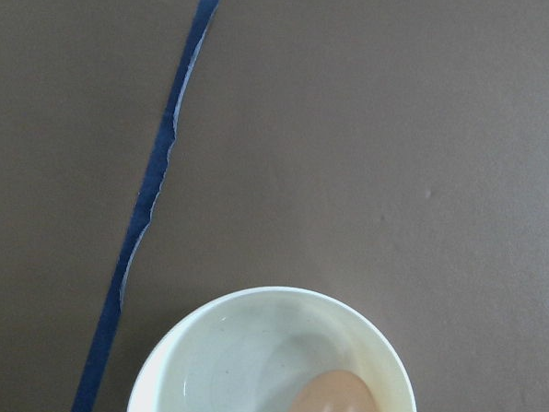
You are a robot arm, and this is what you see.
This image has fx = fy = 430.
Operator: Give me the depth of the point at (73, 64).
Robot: 22.5 centimetres
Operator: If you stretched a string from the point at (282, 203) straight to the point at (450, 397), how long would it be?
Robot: 13.9 centimetres
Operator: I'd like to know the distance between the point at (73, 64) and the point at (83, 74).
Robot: 0.7 centimetres
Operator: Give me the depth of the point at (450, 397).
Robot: 22.9 centimetres
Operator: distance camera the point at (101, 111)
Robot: 22.5 centimetres
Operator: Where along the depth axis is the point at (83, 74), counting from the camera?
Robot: 22.5 centimetres
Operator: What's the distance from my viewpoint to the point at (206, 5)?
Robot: 22.9 centimetres
